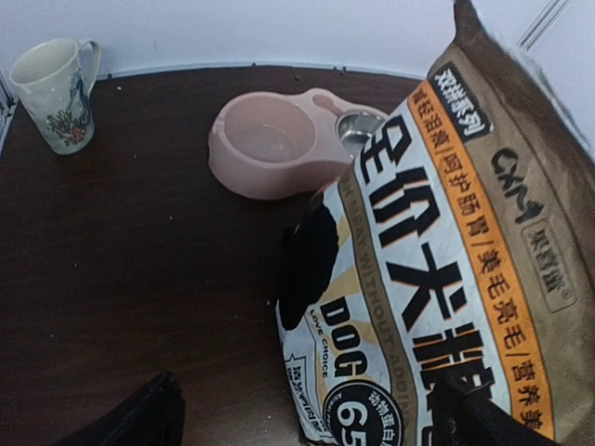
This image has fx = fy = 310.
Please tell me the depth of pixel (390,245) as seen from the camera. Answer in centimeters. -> ~17.3 cm.
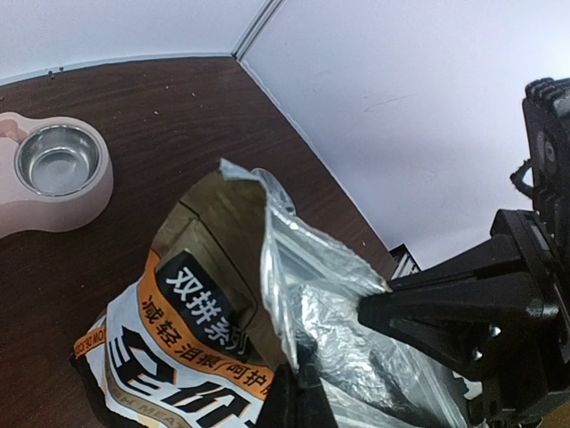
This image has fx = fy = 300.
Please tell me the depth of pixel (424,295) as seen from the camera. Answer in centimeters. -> ~11.6 cm.
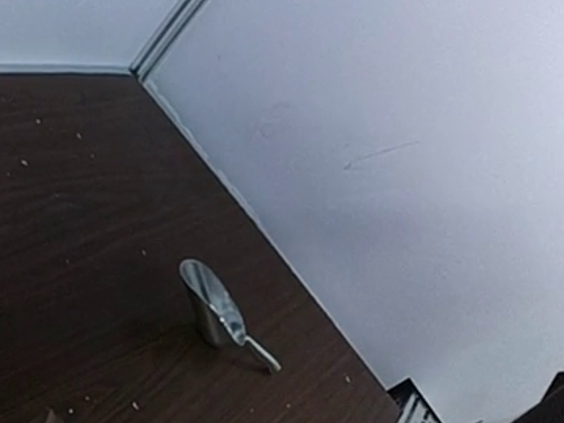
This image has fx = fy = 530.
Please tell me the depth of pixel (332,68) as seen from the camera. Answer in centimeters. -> ~78.0 cm.
